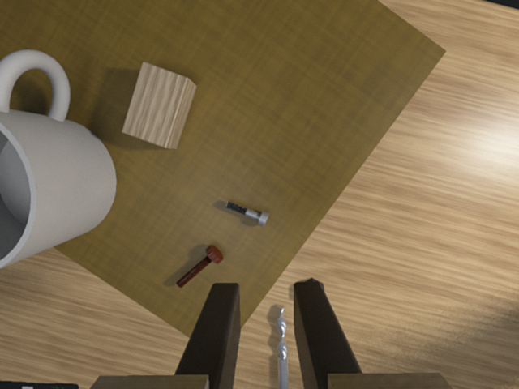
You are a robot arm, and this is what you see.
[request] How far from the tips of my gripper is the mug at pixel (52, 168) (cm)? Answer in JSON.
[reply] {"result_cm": 13.6}
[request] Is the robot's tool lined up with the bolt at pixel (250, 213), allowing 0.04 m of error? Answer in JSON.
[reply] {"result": true}
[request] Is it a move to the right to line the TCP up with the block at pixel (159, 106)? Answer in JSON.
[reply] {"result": false}
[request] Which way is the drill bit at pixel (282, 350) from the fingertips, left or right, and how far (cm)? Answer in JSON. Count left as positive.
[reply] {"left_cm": -1.3}
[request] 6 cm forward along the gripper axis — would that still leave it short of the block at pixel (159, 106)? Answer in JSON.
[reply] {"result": true}
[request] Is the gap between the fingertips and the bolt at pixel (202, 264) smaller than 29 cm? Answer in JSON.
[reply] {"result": true}
